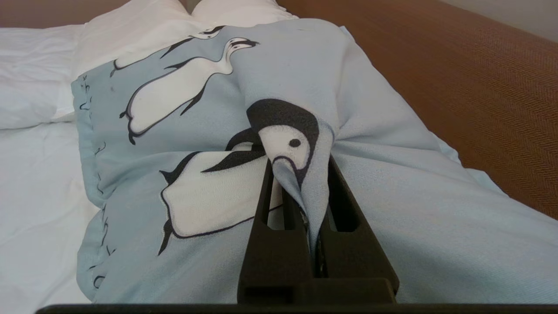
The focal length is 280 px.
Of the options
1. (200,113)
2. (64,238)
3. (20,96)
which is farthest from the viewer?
(20,96)

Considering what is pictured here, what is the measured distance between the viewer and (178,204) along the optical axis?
13.3cm

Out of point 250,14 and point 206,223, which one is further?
point 250,14

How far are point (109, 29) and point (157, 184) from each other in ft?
3.970

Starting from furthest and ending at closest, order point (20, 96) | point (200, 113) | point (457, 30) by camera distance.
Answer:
point (20, 96), point (457, 30), point (200, 113)

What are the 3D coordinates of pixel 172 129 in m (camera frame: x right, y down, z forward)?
(-0.066, -0.019, 0.173)

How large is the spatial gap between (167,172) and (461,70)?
18.50 inches

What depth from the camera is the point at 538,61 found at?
34.2 cm

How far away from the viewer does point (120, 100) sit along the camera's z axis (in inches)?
9.13

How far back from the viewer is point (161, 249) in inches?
4.82

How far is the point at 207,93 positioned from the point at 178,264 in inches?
4.07

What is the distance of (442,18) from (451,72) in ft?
0.332

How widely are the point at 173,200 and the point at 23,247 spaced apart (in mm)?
671

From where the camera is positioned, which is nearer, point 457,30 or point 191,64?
point 191,64

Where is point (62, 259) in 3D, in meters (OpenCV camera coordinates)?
(-0.436, 0.199, 0.562)

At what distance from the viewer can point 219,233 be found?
11.5 cm

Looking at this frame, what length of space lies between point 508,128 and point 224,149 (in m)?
0.406

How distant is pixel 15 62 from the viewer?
3.432 feet

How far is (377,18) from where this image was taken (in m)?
0.613

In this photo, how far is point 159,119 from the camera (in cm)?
18.6

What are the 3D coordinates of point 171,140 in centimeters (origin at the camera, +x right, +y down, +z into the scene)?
(-6.5, -1.2, 16.9)

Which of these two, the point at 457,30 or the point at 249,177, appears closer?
the point at 249,177

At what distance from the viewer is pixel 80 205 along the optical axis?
666 millimetres
